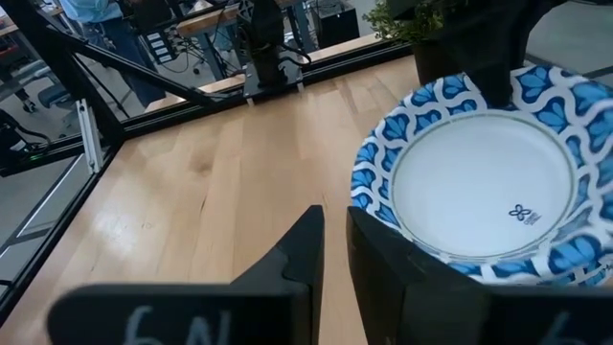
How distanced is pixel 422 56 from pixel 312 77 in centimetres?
23.4

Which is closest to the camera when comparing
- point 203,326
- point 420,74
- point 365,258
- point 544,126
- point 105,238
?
point 203,326

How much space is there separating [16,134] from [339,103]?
0.699 meters

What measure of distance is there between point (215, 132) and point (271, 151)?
164mm

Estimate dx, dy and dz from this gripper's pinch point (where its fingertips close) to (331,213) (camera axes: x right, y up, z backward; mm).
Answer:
(20, -29, -241)

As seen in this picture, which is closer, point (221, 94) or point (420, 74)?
point (420, 74)

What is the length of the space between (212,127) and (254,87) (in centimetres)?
12.2

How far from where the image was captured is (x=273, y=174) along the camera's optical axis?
0.434m

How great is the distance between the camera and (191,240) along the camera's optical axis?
1.234 feet

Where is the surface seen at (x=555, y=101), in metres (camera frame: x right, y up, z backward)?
(0.179, 0.050, -0.219)

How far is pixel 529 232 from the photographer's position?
20.3 centimetres

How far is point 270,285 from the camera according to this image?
5.7 centimetres

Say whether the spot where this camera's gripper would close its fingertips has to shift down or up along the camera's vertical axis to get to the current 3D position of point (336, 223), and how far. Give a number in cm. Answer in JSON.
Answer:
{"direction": "down", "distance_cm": 3.8}

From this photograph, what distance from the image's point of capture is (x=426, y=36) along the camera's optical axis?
425 millimetres

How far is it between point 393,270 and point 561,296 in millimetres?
33

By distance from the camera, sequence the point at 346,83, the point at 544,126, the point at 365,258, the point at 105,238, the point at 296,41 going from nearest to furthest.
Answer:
1. the point at 365,258
2. the point at 544,126
3. the point at 105,238
4. the point at 346,83
5. the point at 296,41

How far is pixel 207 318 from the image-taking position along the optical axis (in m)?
0.033

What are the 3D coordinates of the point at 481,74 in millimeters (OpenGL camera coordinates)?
(144, 79, -249)

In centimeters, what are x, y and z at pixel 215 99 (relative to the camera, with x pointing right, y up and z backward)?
(-18.8, 15.2, -64.9)

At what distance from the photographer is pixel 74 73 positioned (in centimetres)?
57.5

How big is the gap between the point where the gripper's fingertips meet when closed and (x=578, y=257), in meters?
0.131

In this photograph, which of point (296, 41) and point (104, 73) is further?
point (296, 41)

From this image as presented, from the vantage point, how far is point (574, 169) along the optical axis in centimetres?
20.3

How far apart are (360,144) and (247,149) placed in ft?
0.607

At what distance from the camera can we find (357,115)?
0.497m

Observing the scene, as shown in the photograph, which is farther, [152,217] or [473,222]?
[152,217]

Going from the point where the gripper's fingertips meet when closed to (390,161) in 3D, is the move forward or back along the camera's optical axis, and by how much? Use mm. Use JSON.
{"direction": "forward", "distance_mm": 153}
